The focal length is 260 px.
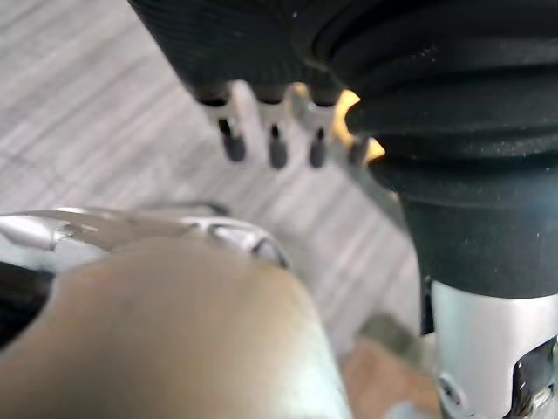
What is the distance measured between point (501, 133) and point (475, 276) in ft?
0.137

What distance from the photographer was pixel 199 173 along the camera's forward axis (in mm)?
545

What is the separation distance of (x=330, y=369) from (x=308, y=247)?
1.565 ft

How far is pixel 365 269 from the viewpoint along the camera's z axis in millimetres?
662

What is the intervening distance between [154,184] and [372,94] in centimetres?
53.2

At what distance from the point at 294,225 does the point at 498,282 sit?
0.535 meters

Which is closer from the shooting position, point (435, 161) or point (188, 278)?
point (435, 161)

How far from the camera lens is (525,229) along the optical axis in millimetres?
63

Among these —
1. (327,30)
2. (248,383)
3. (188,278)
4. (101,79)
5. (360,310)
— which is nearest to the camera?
(327,30)

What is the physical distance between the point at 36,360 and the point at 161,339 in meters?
0.037

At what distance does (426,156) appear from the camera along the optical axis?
0.065 metres

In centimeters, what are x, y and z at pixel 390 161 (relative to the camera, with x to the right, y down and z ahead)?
(3.0, -1.6, 7.5)

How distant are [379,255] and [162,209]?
0.520m

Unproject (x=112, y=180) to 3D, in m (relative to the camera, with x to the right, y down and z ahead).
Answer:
(-0.322, -0.072, 0.496)

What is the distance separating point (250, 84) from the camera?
101mm

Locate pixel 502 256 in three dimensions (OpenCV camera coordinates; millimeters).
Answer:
(56, 10, 69)

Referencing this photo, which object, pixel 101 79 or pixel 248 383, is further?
pixel 101 79

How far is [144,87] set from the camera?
0.523 metres

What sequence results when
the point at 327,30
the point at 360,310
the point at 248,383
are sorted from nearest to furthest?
the point at 327,30 < the point at 248,383 < the point at 360,310

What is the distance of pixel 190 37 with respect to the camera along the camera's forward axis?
7.5 cm

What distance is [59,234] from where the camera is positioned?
6.35 inches

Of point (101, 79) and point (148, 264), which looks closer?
point (148, 264)

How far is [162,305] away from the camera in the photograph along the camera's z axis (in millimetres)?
118
